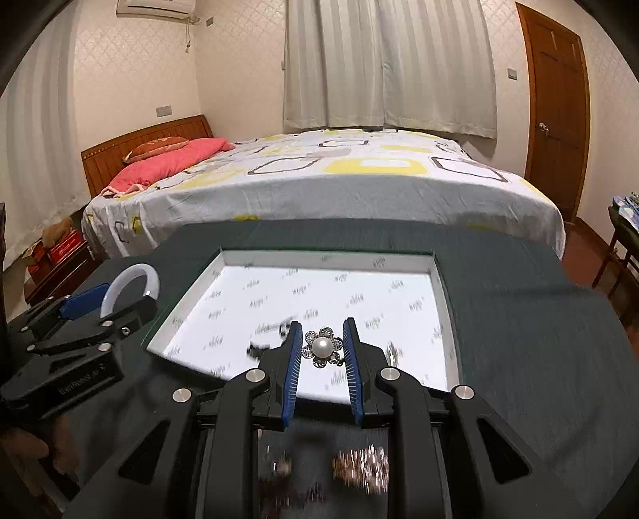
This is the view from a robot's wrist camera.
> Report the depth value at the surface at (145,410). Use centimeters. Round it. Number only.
18
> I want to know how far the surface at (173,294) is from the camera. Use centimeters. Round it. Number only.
34
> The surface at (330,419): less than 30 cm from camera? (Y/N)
Y
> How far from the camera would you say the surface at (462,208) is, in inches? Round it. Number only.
18
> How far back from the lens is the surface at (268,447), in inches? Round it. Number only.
6
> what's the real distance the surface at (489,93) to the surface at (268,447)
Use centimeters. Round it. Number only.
213
